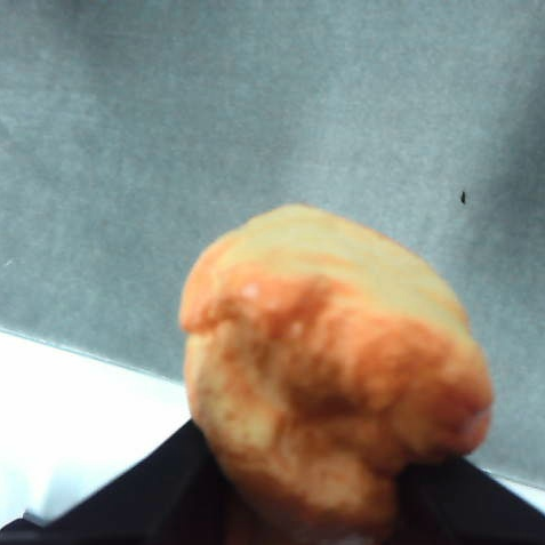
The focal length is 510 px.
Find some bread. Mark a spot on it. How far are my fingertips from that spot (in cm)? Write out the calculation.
Where the fingertips would meet: at (303, 396), depth ~ 12.3 cm
Bread: at (331, 366), depth ~ 7.3 cm
Forward = object depth - fingertip depth = 7.3 - 12.3 = -5.0 cm
Right of the fingertips ~ 0.4 cm
Down from the fingertips ~ -1.6 cm
Distance = sqrt(forward**2 + right**2 + down**2) = sqrt((-5.0)**2 + 0.4**2 + (-1.6)**2) = 5.3 cm
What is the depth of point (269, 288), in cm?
7.7
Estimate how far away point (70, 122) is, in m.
0.327
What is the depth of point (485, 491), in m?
0.075
